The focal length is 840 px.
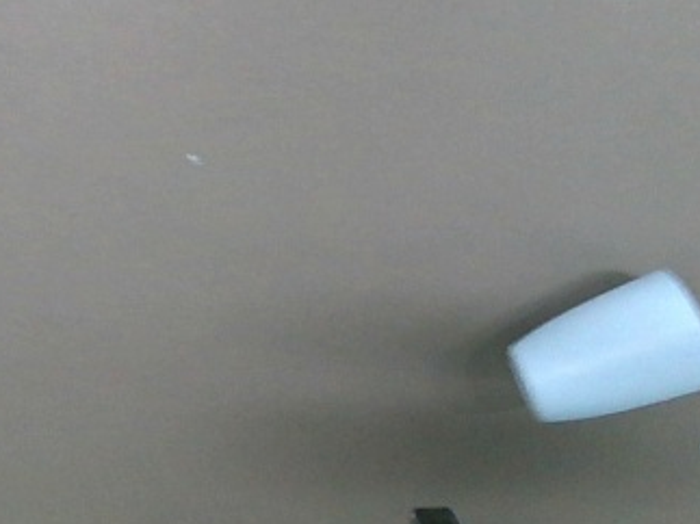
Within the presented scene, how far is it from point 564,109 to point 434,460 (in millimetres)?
253

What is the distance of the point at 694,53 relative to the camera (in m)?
0.565

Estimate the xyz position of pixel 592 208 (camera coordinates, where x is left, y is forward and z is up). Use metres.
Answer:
(-0.156, 0.580, 0.035)

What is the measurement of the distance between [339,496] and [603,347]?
208mm

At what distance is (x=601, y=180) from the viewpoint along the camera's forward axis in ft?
1.891

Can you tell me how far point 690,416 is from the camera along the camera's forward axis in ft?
2.048

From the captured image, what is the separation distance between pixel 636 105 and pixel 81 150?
35.7 centimetres

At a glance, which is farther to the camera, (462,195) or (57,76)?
(462,195)

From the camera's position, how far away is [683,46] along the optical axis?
0.563 m

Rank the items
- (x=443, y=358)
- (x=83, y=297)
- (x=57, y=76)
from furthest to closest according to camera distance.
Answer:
1. (x=443, y=358)
2. (x=83, y=297)
3. (x=57, y=76)

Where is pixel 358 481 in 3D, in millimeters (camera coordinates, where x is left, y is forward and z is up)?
(-4, 601, -155)

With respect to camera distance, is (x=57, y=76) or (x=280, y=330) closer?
(x=57, y=76)

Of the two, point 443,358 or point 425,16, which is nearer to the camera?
point 425,16

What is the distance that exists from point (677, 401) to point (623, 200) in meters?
0.150

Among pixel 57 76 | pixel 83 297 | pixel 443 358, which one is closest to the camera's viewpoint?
pixel 57 76

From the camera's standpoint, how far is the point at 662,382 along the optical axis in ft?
1.755

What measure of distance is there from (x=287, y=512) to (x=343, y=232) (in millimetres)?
205

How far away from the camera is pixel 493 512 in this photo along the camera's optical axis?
62.0cm

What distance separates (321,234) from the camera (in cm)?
55.7

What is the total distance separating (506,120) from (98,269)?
282mm

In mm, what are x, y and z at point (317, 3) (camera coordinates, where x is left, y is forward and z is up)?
(21, 522, 161)

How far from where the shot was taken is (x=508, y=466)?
61.4 cm

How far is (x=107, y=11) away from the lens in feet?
1.653
